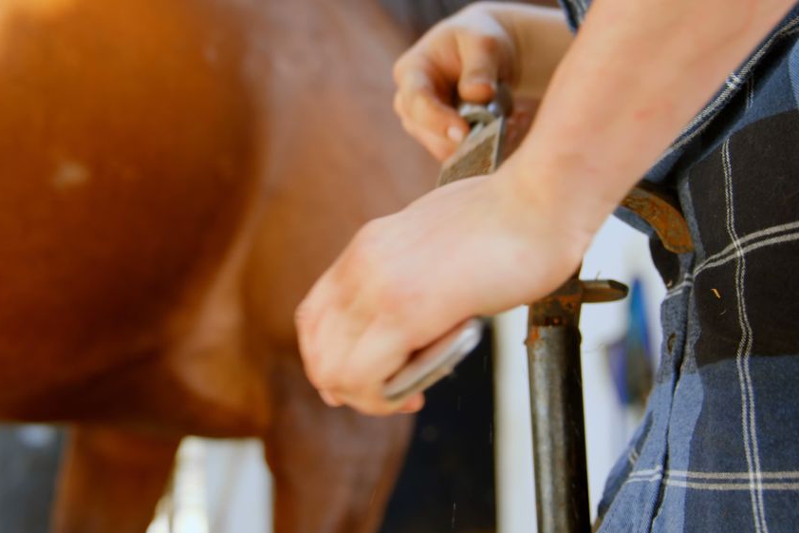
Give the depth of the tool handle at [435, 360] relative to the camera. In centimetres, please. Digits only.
52.8

